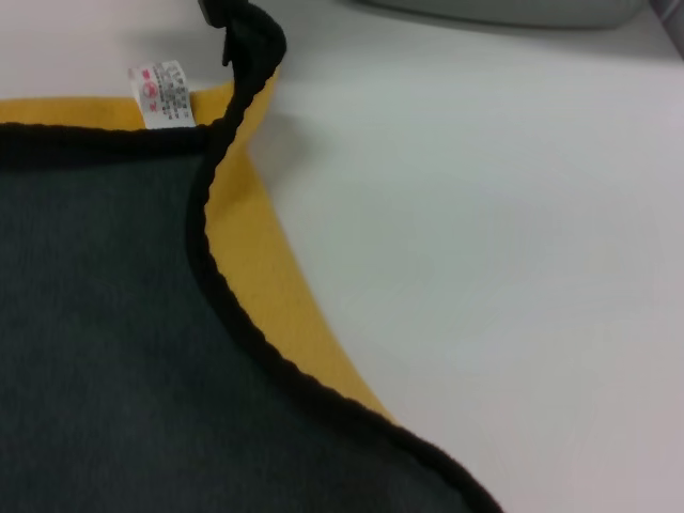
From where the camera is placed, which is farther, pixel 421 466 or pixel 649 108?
pixel 649 108

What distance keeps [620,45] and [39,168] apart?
412mm

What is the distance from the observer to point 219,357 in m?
0.265

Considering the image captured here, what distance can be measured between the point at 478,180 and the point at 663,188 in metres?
0.135

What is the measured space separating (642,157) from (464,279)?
0.182 metres

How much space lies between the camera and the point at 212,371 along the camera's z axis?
0.858 ft

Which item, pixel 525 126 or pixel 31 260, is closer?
pixel 31 260

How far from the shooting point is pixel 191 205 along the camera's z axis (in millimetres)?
300

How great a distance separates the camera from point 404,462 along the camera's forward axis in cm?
26.2

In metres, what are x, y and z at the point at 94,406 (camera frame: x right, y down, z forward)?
(-0.095, 0.055, 0.242)

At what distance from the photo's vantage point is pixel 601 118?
17.29 inches

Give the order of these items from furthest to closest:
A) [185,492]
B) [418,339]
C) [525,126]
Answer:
1. [525,126]
2. [418,339]
3. [185,492]

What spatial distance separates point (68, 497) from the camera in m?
0.226

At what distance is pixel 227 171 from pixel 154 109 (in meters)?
0.044

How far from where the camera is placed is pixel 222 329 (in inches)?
10.73

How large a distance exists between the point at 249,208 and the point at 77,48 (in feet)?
0.405

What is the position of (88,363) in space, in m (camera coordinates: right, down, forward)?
(-0.100, 0.041, 0.250)

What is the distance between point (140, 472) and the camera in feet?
0.768

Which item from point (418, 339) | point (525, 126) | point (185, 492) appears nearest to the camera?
point (185, 492)

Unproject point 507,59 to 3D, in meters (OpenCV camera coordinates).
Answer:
(0.107, -0.135, 0.441)

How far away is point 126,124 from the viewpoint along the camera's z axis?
1.021 feet

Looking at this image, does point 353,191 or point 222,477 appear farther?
point 353,191

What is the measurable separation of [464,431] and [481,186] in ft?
0.484
